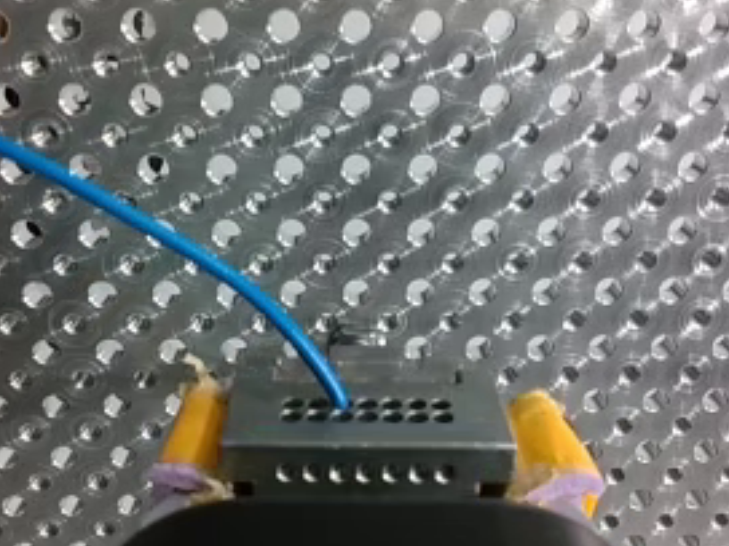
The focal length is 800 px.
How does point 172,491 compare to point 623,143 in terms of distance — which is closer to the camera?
point 172,491

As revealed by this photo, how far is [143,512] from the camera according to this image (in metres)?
0.284

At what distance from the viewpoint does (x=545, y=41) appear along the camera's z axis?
9.07 inches

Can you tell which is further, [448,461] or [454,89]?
[454,89]

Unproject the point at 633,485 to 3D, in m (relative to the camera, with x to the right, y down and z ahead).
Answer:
(0.095, 0.076, 0.286)

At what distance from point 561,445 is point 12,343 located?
0.203m

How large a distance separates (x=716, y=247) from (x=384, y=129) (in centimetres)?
11.1

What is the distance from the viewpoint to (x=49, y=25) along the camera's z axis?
8.86 inches

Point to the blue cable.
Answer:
(103, 194)

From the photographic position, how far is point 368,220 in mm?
248

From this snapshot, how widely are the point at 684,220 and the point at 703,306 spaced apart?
3.1 cm

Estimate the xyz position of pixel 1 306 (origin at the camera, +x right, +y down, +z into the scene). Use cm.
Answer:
(-11.5, 1.1, 25.5)

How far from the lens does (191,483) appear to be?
111 mm

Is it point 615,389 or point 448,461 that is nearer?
point 448,461

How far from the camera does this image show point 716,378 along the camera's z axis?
0.271 m

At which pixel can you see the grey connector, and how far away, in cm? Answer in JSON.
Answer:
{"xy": [365, 464], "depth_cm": 12.0}

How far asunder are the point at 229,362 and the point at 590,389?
121 mm

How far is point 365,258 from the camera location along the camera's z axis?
25.2 centimetres

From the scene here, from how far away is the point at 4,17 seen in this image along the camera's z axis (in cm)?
22.4
